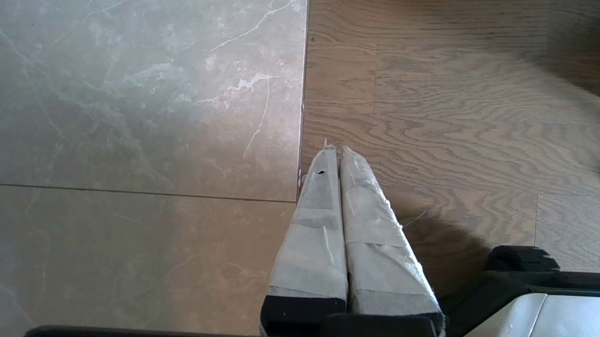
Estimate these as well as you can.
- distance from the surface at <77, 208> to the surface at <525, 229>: 32.9 inches
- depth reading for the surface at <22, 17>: 24.9 inches
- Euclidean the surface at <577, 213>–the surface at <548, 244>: 3.0 inches
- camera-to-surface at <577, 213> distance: 22.4 inches
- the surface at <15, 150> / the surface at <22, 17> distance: 9.9 inches
